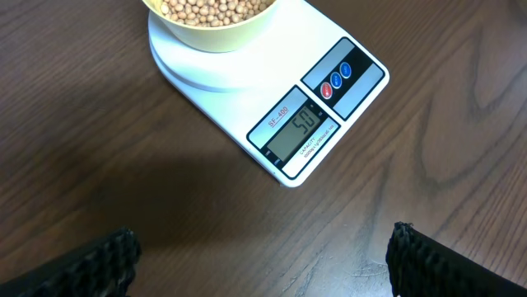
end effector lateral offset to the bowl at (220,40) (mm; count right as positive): -35
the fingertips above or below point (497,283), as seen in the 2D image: above
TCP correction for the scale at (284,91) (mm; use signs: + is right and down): (+17, -13)
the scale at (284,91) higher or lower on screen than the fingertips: higher
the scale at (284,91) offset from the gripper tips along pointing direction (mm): 166
